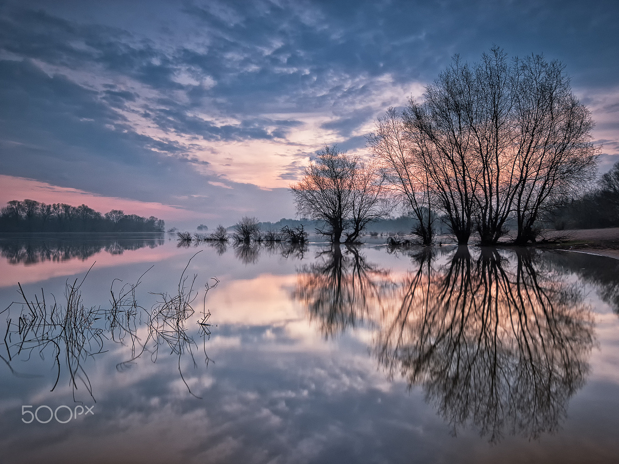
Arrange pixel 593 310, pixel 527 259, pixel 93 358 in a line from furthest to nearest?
pixel 527 259
pixel 593 310
pixel 93 358

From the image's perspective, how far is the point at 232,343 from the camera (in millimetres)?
4103

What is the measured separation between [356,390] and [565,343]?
2.64 metres

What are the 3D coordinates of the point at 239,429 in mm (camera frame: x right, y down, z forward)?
(-476, 1346, 2241)

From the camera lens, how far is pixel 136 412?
8.26ft

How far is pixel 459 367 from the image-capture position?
311 centimetres

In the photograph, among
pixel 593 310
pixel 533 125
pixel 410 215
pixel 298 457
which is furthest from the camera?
pixel 410 215

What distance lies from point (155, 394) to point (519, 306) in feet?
17.9

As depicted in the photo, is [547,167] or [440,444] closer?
[440,444]

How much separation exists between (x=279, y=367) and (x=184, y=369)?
0.95 meters

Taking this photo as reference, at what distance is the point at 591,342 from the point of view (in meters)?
3.80

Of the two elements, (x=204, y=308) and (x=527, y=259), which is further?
(x=527, y=259)

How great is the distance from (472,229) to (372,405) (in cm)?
2760

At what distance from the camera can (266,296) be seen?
699cm

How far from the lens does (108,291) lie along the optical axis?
24.2 feet

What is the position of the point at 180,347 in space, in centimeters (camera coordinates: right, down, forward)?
(-156, 140, 399)

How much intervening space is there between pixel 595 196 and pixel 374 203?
30.6 meters

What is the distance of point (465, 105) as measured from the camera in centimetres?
1930

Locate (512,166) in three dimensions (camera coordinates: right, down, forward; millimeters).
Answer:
(12043, -3893, 19666)

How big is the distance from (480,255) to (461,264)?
403cm

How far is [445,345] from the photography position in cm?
370

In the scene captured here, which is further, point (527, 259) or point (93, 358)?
point (527, 259)

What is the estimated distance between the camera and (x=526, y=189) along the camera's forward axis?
768 inches
